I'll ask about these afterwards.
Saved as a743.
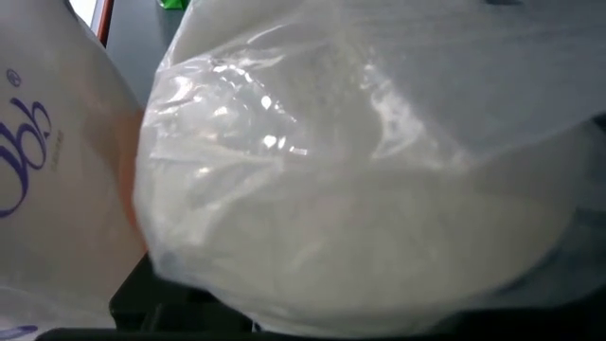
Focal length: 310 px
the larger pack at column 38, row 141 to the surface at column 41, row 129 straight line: 0.7 cm
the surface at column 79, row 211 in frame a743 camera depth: 15.3 cm
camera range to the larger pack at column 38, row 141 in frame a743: 13.4 cm
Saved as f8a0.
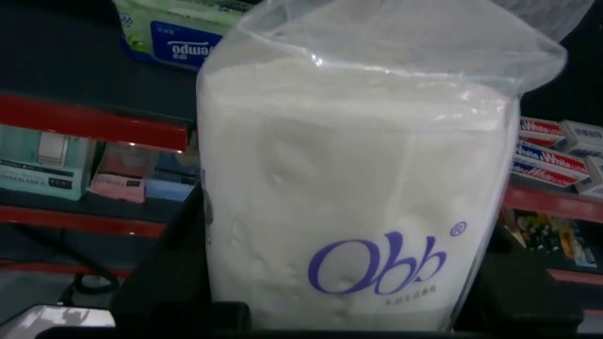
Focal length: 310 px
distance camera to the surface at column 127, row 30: 36.1 cm
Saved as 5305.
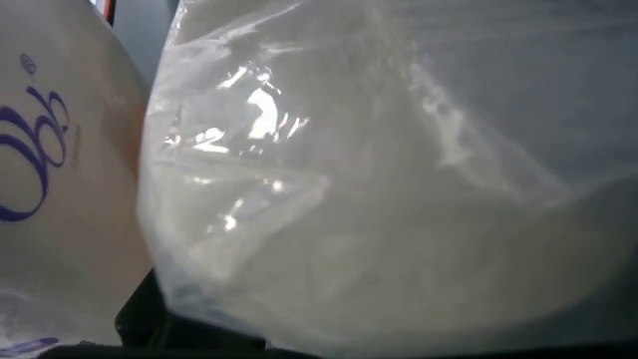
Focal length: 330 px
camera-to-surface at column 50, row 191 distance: 12.0 cm
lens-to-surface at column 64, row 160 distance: 12.8 cm
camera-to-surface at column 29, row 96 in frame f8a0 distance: 34.5 cm
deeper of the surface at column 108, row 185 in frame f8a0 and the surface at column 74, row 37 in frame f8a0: the surface at column 108, row 185 in frame f8a0
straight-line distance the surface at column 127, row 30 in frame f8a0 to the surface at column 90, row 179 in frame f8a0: 48.1 cm
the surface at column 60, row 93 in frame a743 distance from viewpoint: 15.4 cm
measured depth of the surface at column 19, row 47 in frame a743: 13.7 cm
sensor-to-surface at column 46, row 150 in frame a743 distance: 13.8 cm
